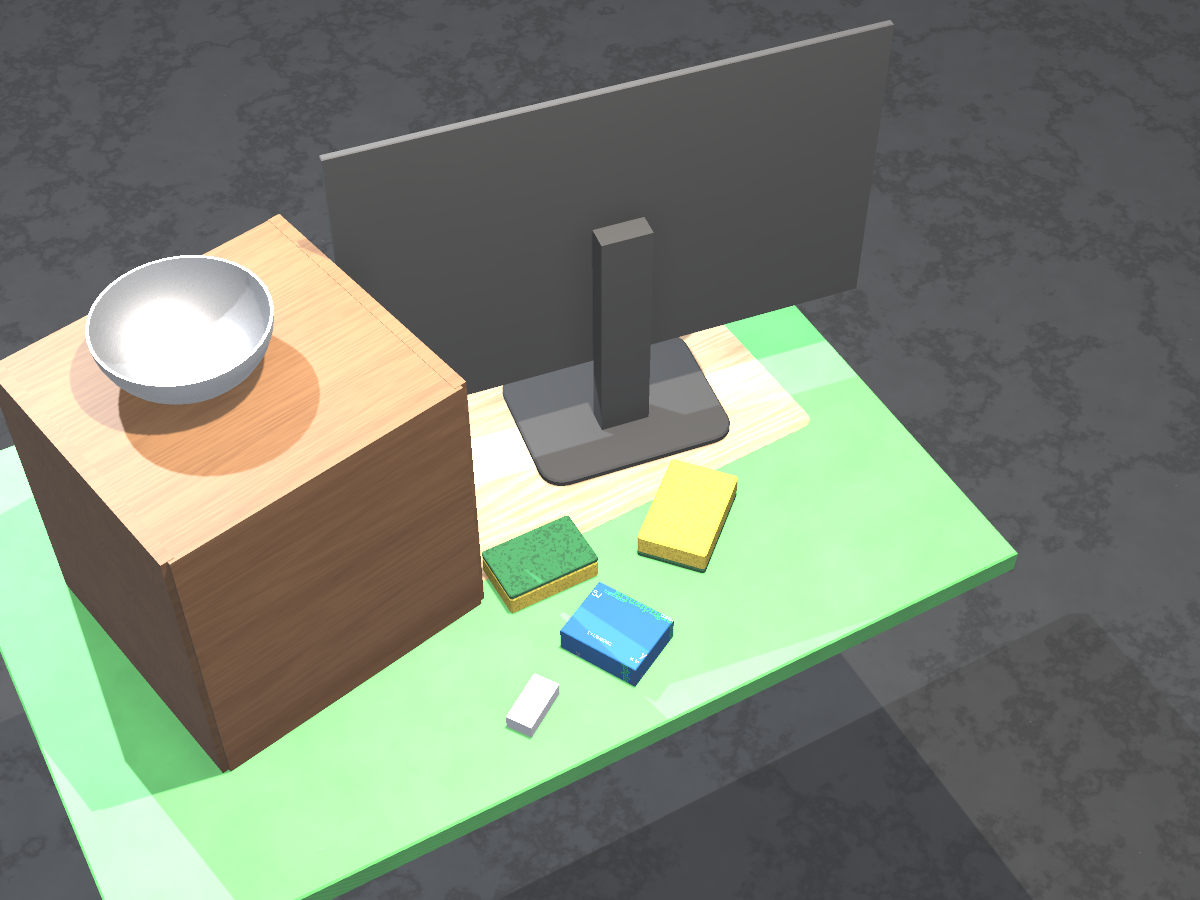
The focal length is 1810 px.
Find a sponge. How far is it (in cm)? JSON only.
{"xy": [540, 563], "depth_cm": 183.2}
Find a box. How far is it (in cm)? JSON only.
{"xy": [617, 633], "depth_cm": 177.6}
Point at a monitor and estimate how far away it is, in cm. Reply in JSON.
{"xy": [619, 237], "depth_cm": 178.2}
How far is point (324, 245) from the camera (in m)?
3.52
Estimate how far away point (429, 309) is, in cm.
178.8
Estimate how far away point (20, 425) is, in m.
1.62
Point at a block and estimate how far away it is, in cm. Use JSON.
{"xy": [532, 705], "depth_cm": 173.4}
